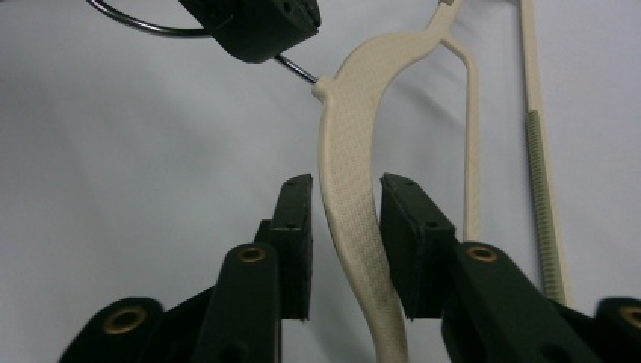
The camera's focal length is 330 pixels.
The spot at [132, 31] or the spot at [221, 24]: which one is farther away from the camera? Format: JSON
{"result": "spot at [132, 31]"}
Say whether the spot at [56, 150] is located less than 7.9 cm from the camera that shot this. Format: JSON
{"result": false}
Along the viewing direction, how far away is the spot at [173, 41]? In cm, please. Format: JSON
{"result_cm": 21.1}
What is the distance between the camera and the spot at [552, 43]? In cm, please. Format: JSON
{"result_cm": 22.3}
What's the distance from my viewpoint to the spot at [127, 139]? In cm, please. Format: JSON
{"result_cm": 16.8}
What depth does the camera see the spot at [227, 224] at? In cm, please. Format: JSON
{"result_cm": 14.6}
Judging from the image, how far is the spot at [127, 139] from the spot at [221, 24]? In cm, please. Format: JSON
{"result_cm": 11.5}
